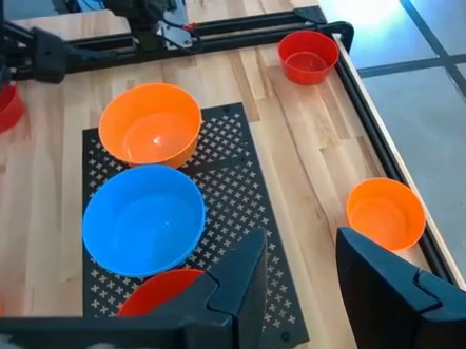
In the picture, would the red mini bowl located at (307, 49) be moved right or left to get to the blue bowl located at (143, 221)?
left

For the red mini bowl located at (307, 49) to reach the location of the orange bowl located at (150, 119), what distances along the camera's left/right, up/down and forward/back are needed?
left 23.1 cm; down 20.3 cm; back 27.1 cm

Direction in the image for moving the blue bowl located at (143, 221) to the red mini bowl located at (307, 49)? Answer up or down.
up

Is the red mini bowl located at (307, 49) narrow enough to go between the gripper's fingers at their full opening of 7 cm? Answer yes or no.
no

